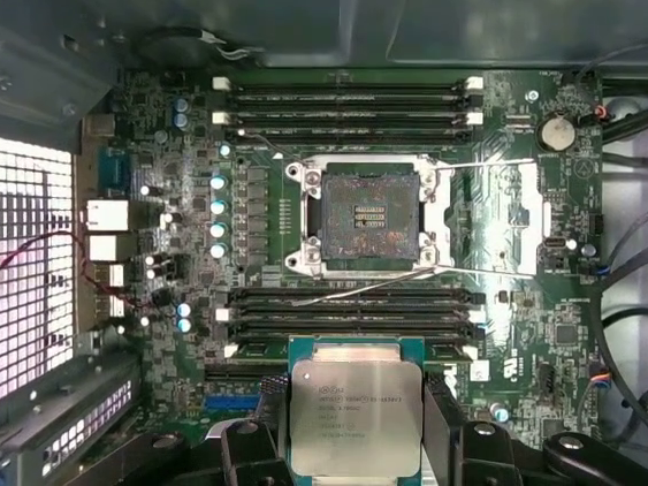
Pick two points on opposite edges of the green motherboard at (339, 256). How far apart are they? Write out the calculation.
Physical span ≈ 28.0 cm
Edges: (142, 254), (597, 259)
Span in pixels = √((597 - 142)² + (259 - 254)²) = 455 px
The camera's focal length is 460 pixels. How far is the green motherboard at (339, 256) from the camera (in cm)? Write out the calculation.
Distance = focal length × physical span / span in pixels = 460 × 28.0 / 455 = 28.3 cm
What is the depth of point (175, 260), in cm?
27.8
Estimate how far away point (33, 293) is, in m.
0.214
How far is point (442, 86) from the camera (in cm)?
27.5
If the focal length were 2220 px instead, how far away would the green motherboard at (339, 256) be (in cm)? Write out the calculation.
Distance = focal length × physical span / span in pixels = 2220 × 28.0 / 455 = 136.6 cm
